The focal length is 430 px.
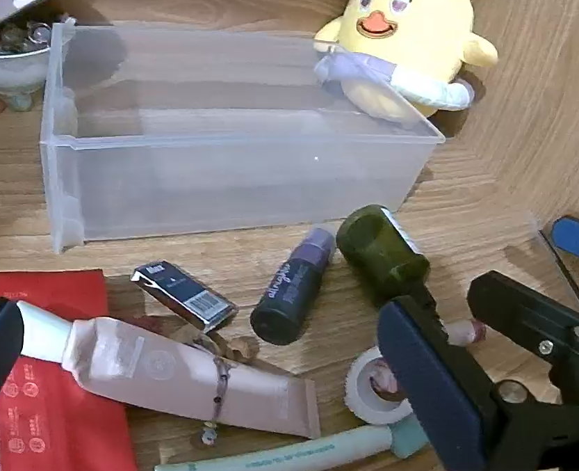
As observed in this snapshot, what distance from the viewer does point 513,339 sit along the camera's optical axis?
0.13 m

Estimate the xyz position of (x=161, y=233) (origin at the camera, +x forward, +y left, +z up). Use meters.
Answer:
(0.247, 0.076, 0.001)

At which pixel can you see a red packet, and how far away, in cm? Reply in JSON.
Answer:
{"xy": [55, 417], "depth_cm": 13.9}

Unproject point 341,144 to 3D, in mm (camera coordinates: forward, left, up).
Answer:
(246, -31, 52)

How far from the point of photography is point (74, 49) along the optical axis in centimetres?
27.4

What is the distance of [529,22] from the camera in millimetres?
352

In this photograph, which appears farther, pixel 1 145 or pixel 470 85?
pixel 470 85

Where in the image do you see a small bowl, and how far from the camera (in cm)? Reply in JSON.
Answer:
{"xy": [7, 63], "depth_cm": 25.9}

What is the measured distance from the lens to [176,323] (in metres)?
0.21

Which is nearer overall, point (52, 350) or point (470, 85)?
point (52, 350)

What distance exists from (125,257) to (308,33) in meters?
0.37

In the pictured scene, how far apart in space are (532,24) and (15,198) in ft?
1.59

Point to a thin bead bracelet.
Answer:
(223,377)

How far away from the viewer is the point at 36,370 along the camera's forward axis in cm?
14.6

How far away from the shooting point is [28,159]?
26.0 cm

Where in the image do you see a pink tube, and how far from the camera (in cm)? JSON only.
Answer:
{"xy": [172, 369], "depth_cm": 16.8}

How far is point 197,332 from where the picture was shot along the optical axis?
0.20m

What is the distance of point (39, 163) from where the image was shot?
260mm

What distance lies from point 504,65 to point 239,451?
0.43 metres

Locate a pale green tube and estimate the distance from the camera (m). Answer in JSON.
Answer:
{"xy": [270, 467], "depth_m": 0.160}

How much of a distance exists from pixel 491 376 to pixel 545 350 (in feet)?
0.47

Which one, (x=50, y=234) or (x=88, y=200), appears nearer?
(x=88, y=200)
